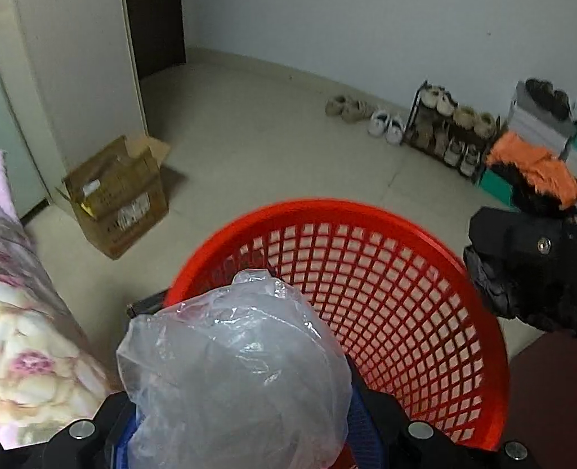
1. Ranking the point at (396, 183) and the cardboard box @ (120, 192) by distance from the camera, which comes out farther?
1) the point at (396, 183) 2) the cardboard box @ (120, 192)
1
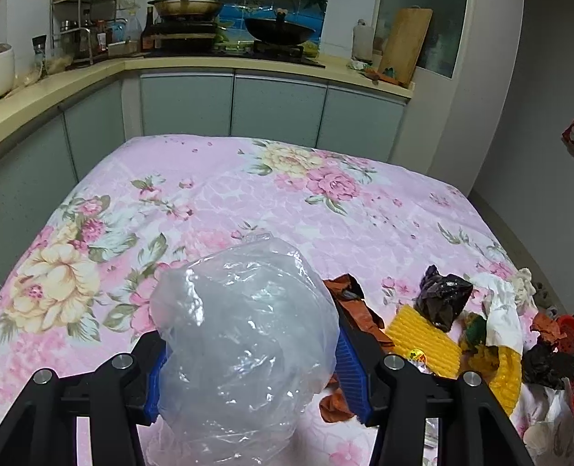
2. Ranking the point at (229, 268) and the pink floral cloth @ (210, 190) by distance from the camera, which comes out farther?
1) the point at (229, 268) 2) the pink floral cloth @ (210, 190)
2
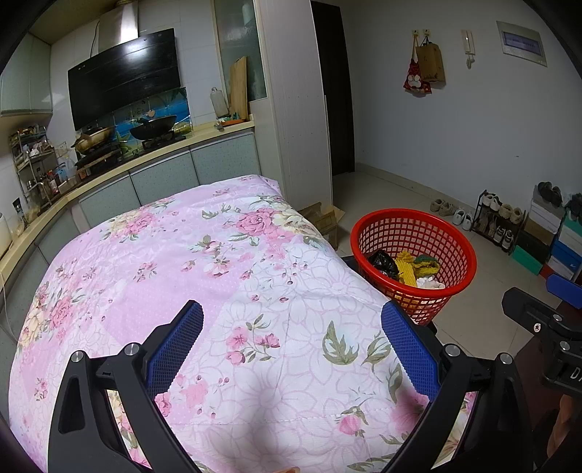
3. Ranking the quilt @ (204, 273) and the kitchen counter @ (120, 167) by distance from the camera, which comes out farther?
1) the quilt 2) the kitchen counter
2
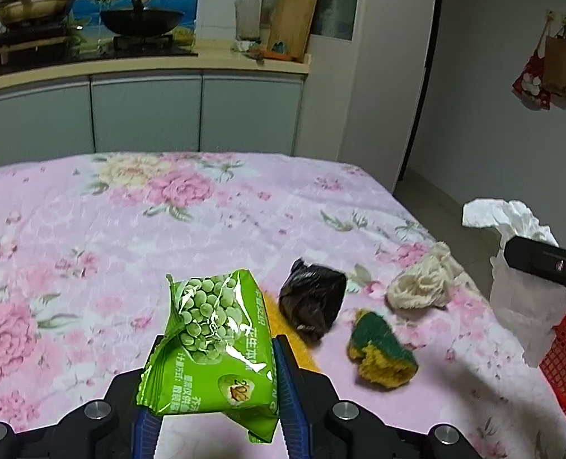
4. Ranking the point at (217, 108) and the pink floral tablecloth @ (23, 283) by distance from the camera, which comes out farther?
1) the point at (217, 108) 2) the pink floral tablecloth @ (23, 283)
1
